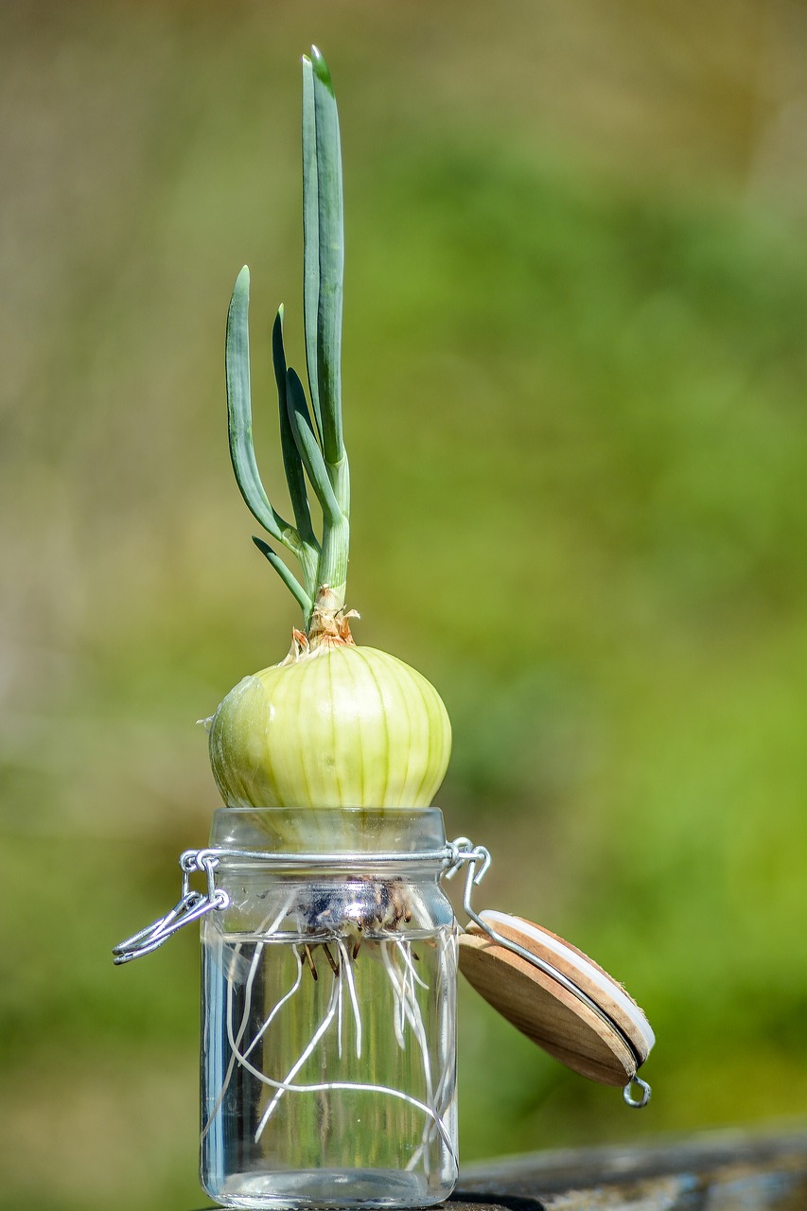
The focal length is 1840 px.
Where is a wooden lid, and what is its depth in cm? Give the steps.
Location: (552, 1004)
Opposite edges: (469, 929), (641, 1062)
Size in pixels = sqrt((641 - 469)**2 + (1062 - 929)**2) = 217 px
Physical size ~ 6.3 cm
Distance from the camera = focal length * physical size / size in pixels = 1840 * 6.3 / 217 = 53.4 cm
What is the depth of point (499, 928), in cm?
54.1
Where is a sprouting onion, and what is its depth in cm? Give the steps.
Location: (324, 671)
Opposite edges: (307, 60), (331, 804)
Size in pixels = sqrt((331 - 307)**2 + (804 - 60)**2) = 744 px
Physical size ~ 21.2 cm
Distance from the camera = focal length * physical size / size in pixels = 1840 * 21.2 / 744 = 52.4 cm
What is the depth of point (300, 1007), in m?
0.529
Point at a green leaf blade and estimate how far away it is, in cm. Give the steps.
Location: (330, 258)
Opposite edges: (315, 47), (333, 462)
Size in pixels = sqrt((333 - 315)**2 + (462 - 47)**2) = 415 px
Physical size ~ 12.0 cm
Distance from the camera = focal length * physical size / size in pixels = 1840 * 12.0 / 415 = 53.2 cm
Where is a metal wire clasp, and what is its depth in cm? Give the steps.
Location: (180, 909)
Opposite edges: (120, 963), (217, 859)
Size in pixels = sqrt((217 - 120)**2 + (963 - 859)**2) = 142 px
Physical size ~ 4.1 cm
Distance from the camera = focal length * physical size / size in pixels = 1840 * 4.1 / 142 = 53.1 cm
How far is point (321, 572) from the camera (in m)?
0.547
